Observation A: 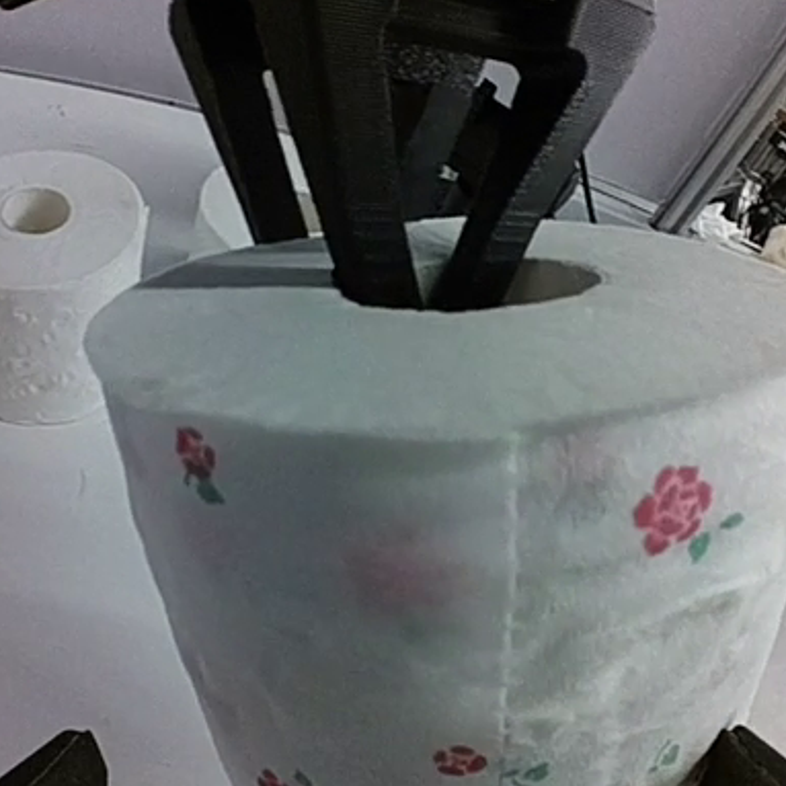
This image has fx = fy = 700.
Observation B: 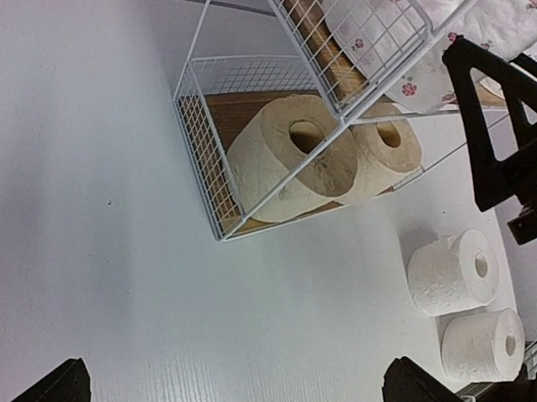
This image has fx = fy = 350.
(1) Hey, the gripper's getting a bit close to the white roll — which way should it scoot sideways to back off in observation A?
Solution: right
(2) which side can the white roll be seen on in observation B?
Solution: right
